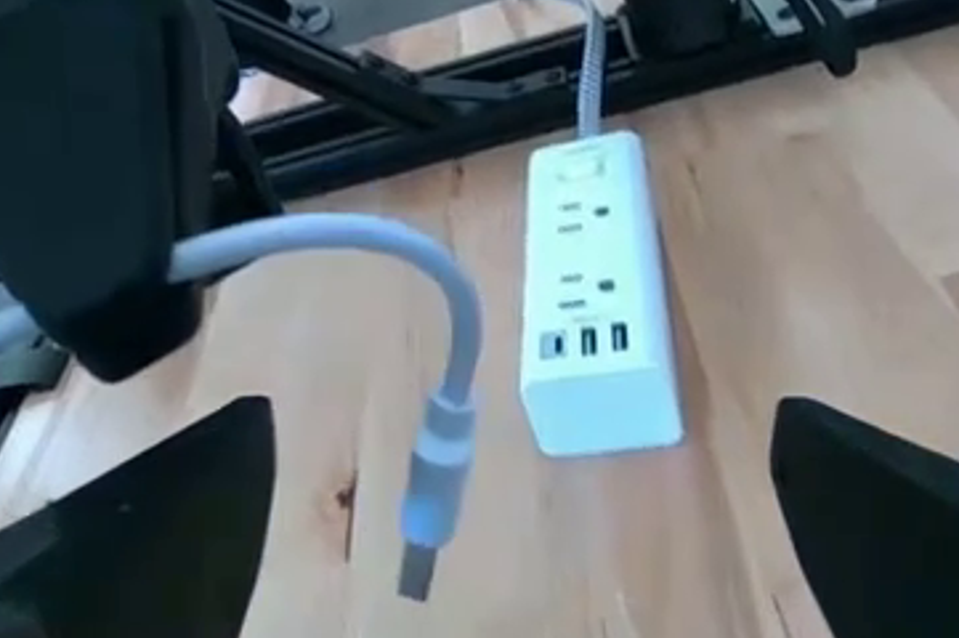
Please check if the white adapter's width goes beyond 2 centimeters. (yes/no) Yes
